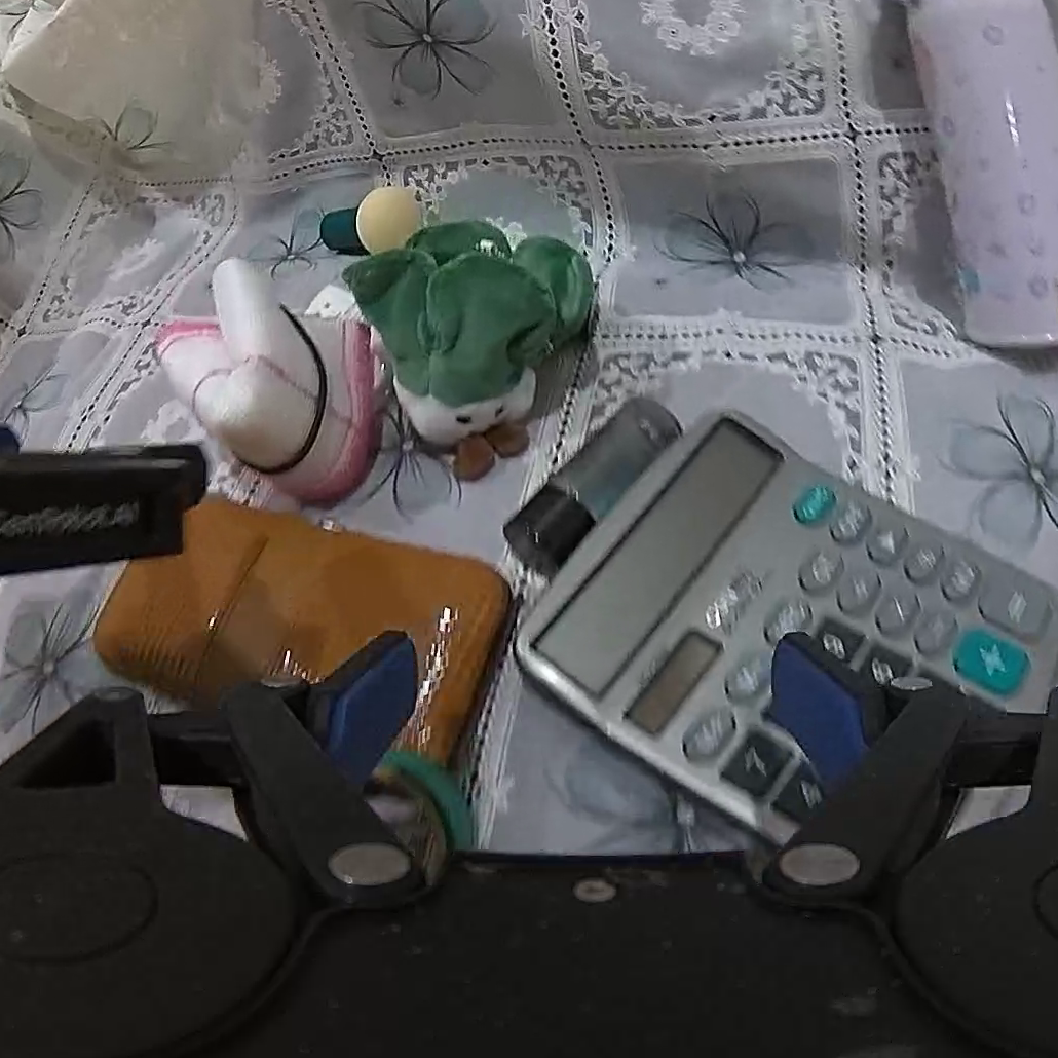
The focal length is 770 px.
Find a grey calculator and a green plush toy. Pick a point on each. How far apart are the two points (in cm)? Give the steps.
Grey calculator: pixel (730, 549), depth: about 23.8 cm
Green plush toy: pixel (467, 311), depth: about 26.0 cm
Offset in the image plane: about 11.7 cm
Depth offset = 26.0 - 23.8 = 2.2 cm
Distance = sqrt(offset in the image plane^2 + depth offset^2) = sqrt(11.7^2 + 2.2^2) = 11.9 cm
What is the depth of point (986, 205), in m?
0.268
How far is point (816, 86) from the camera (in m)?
0.302
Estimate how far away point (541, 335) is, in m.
0.267
